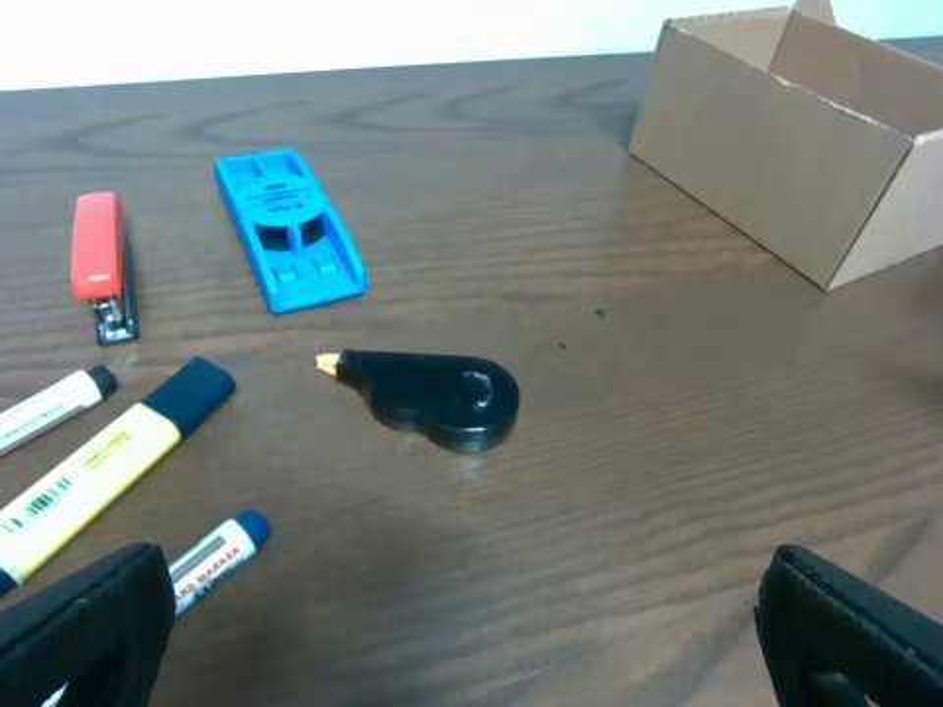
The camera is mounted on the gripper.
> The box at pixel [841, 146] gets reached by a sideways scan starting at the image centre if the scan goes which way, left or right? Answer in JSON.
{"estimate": "right"}
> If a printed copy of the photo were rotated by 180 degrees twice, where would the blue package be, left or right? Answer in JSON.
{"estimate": "left"}
